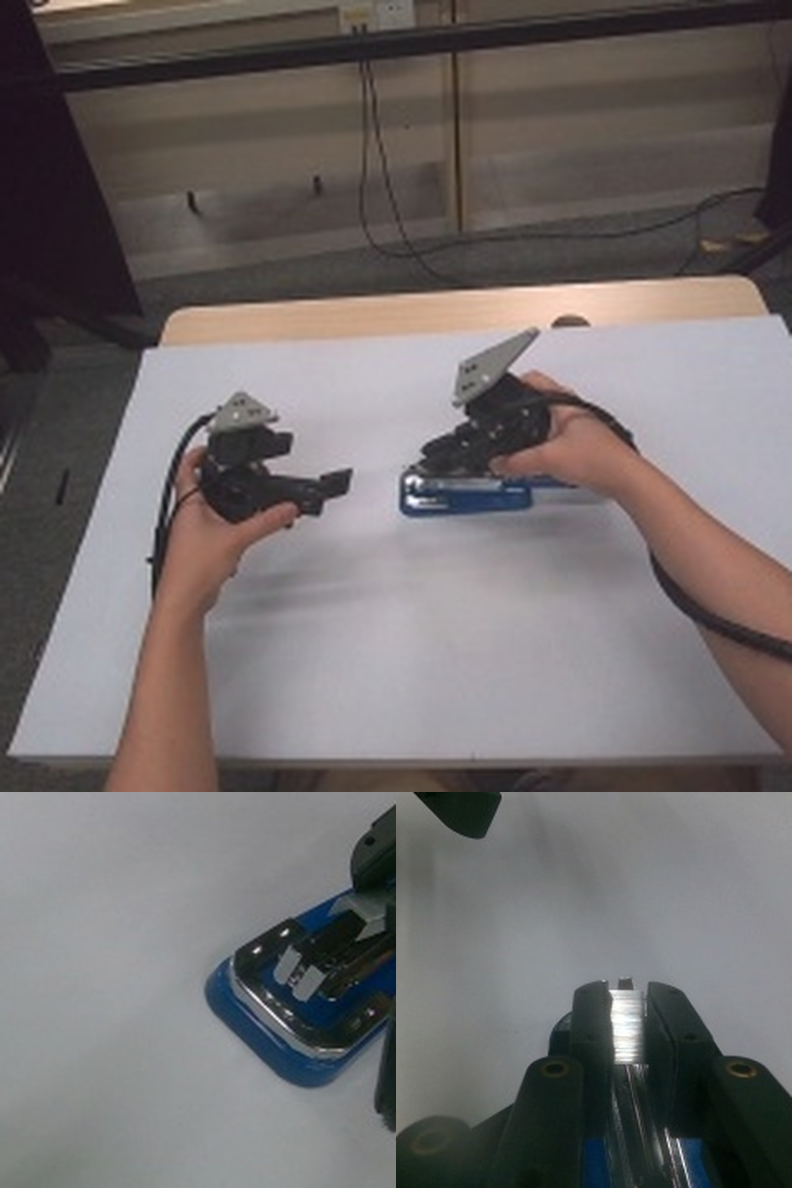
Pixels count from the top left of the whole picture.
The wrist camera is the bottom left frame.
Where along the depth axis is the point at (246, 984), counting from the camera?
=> 19 cm
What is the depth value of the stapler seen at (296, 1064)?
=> 19 cm
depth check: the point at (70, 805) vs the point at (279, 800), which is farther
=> the point at (279, 800)
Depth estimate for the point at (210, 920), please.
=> 23 cm
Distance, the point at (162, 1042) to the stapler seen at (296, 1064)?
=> 5 cm
